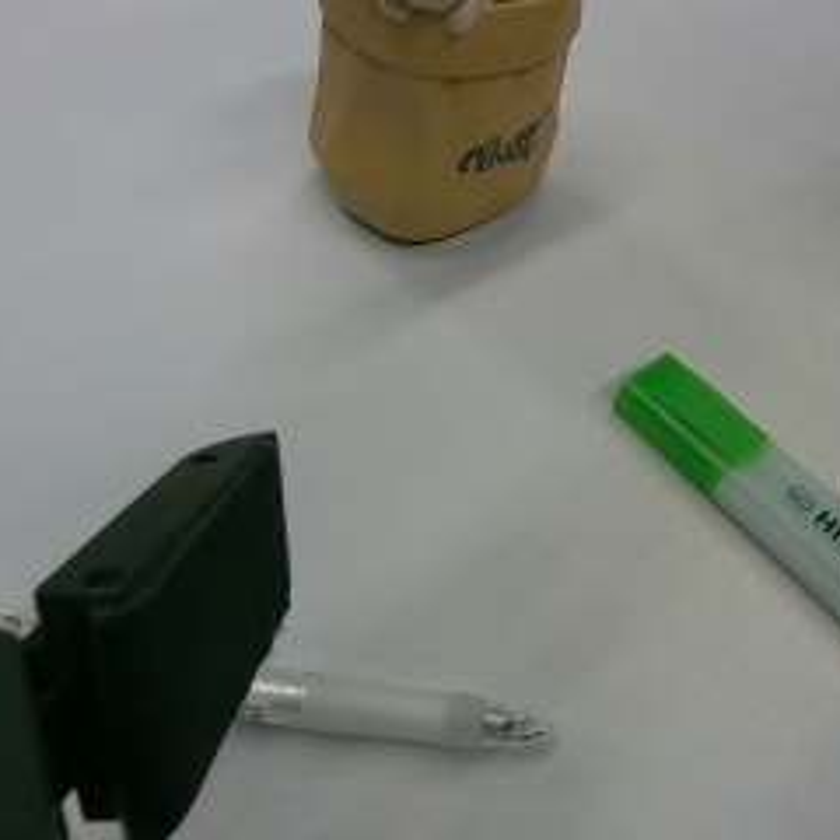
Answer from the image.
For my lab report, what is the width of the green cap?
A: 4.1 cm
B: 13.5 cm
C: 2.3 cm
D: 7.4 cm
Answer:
C
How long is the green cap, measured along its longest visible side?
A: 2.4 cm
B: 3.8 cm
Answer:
B
